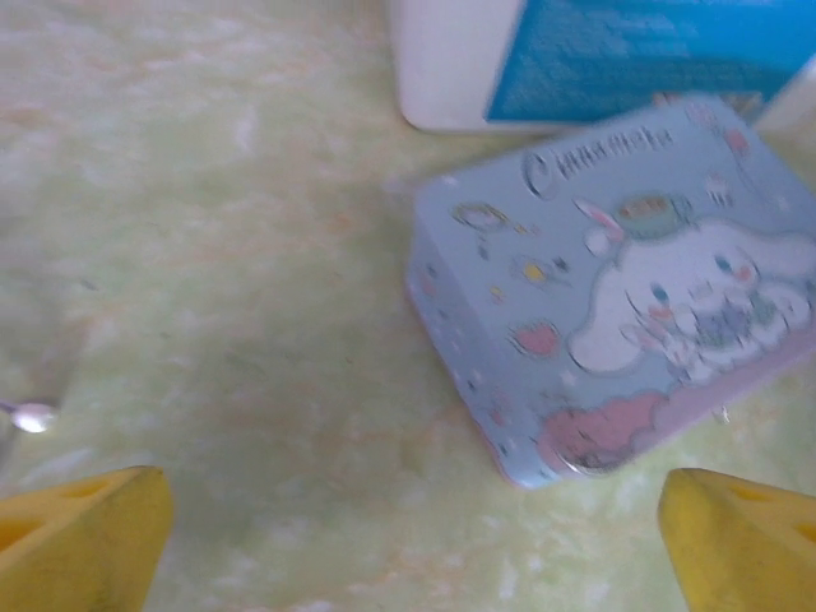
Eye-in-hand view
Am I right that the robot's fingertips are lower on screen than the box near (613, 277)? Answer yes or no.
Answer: Yes.
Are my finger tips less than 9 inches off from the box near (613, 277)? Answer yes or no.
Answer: Yes.
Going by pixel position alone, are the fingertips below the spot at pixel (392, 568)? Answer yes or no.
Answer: No.
